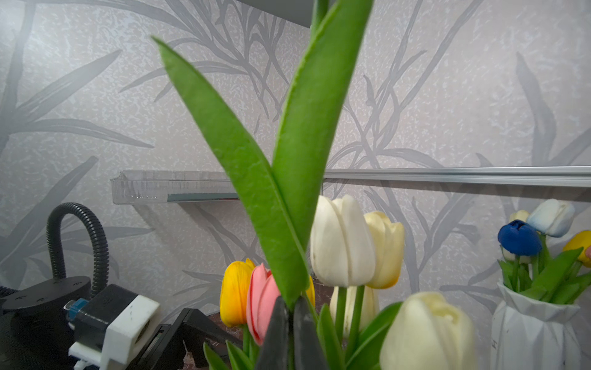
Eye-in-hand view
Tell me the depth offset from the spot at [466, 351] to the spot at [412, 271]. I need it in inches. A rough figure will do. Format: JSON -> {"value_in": 19}
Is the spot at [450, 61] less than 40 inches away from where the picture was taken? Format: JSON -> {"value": true}
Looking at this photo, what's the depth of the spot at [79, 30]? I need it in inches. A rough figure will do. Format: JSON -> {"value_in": 20}
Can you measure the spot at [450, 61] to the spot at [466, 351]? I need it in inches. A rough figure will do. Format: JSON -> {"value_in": 23}
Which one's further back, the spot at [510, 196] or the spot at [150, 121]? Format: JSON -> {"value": "spot at [150, 121]"}
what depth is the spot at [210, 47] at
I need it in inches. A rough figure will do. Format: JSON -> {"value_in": 26}
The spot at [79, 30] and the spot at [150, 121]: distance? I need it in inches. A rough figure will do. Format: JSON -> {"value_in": 9}
